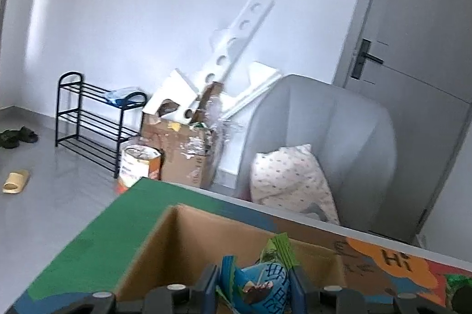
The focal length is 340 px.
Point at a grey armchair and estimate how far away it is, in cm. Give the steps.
Location: (348, 129)
Edge pixels: (247, 130), (394, 171)
Span in the image = √((394 − 247)² + (171 − 130)²) = 153 px
True span ≈ 46.4 cm
Distance = focal length × true span ÷ span in the image = 340 × 46.4 ÷ 153 = 103.1 cm
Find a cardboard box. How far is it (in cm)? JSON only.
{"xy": [189, 238], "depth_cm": 30.5}
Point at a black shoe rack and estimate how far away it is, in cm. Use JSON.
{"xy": [102, 148], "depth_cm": 212.3}
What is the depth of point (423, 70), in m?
1.701
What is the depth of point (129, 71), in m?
1.976
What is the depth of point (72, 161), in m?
1.959
